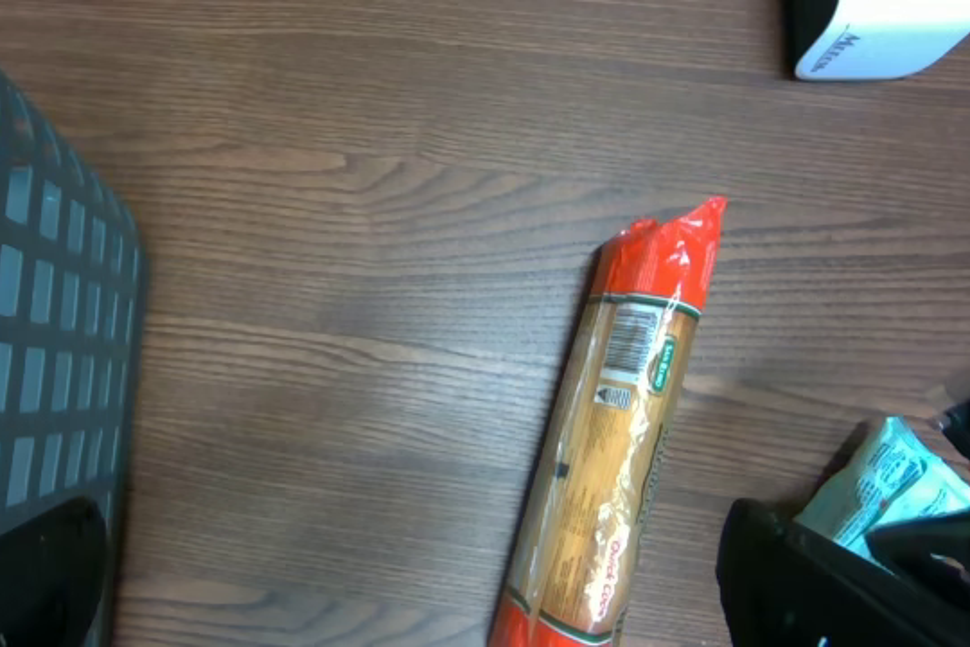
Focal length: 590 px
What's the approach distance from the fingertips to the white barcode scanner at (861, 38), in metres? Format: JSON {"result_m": 0.325}
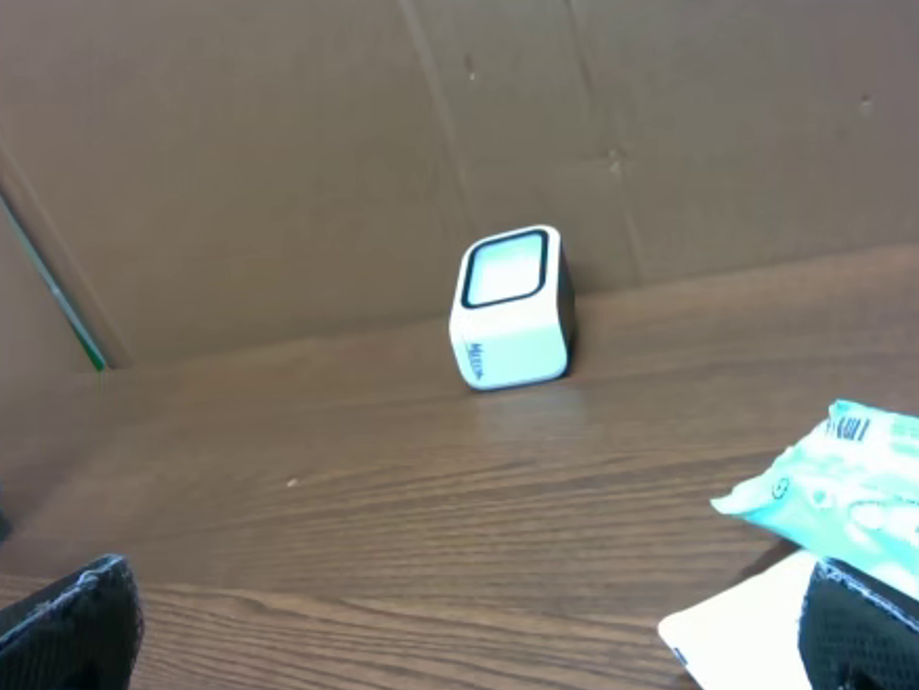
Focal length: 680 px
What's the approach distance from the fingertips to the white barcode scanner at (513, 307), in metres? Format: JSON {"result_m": 0.424}
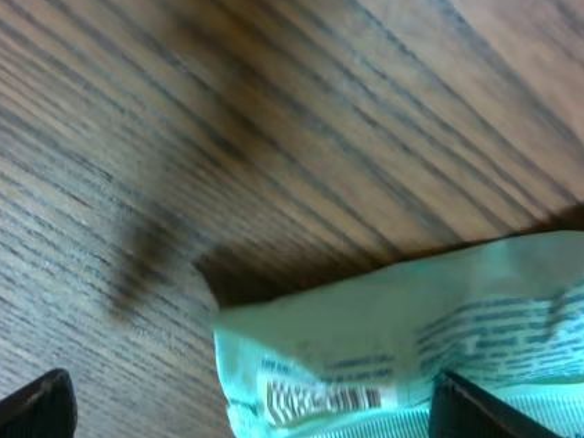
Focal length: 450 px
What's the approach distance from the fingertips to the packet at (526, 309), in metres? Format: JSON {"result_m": 0.007}
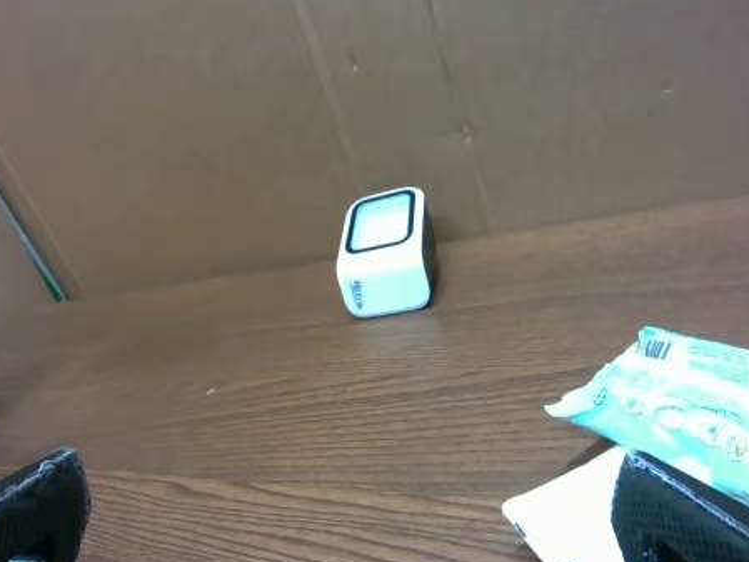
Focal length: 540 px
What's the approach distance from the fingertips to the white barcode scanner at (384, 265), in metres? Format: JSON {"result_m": 0.414}
